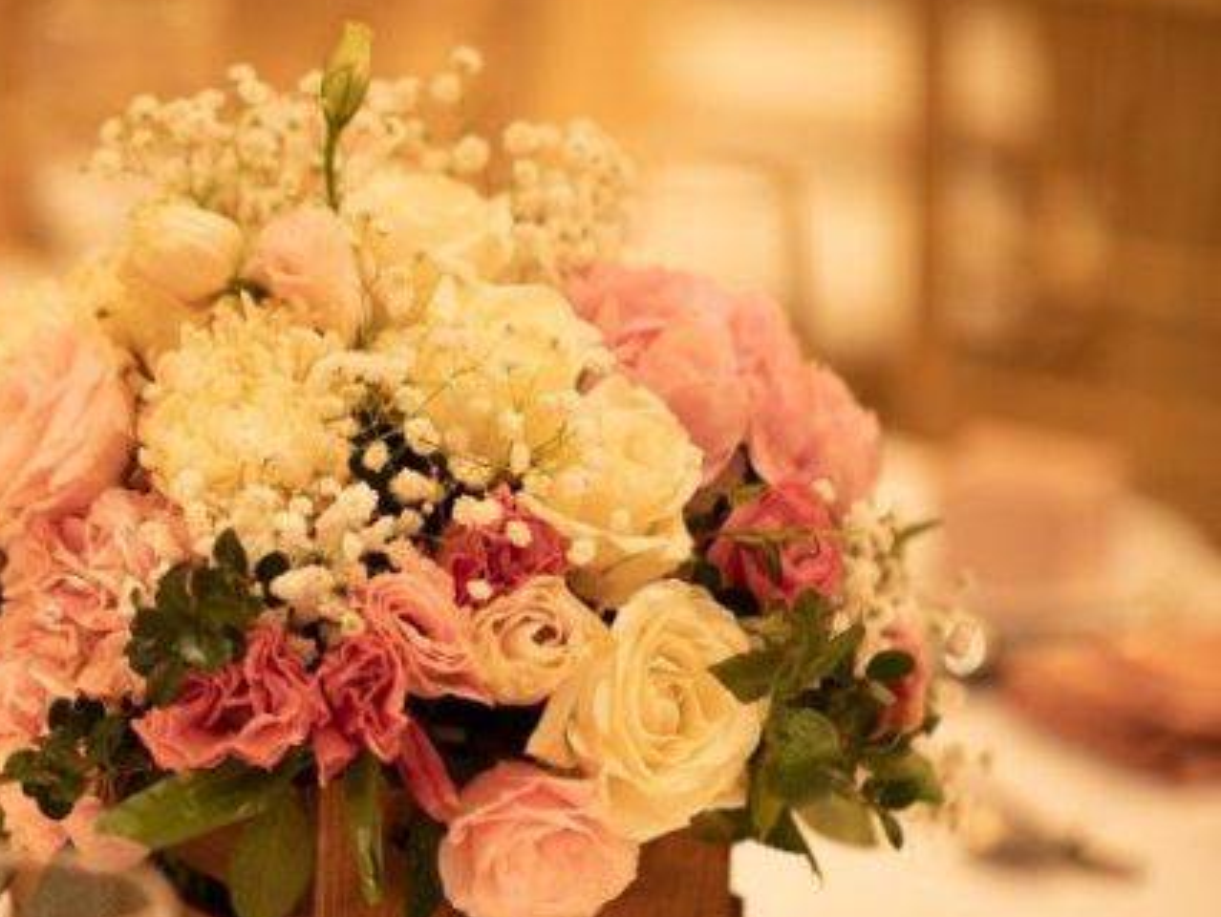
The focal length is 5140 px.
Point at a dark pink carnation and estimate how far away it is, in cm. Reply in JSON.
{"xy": [239, 709], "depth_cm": 124.1}
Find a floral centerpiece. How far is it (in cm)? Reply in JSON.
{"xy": [385, 525], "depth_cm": 124.1}
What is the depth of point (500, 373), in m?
1.263
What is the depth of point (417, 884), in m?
1.271
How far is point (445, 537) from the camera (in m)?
1.265
